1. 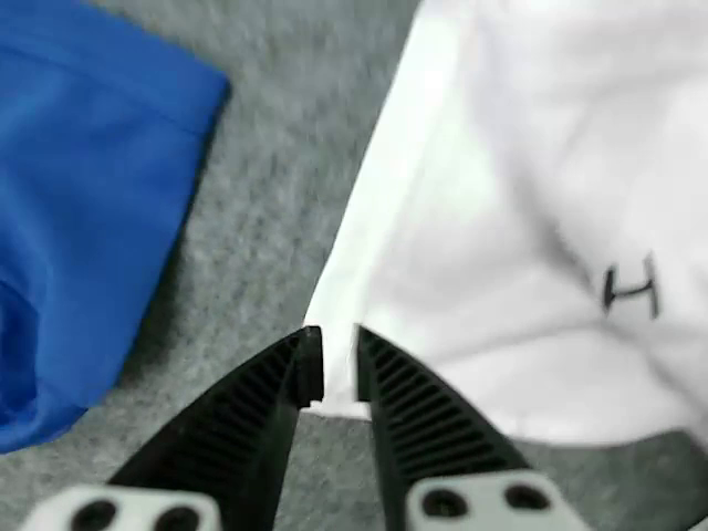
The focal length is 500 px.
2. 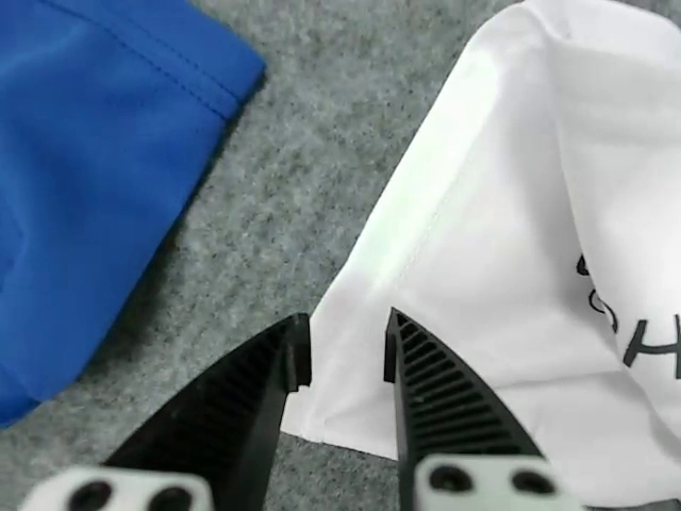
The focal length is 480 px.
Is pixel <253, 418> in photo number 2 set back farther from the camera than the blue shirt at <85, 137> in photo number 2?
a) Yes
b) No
b
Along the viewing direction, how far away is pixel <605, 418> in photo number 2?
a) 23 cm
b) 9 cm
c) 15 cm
c
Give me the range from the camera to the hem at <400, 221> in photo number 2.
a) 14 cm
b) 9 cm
a
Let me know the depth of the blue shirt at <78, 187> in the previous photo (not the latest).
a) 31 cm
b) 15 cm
b
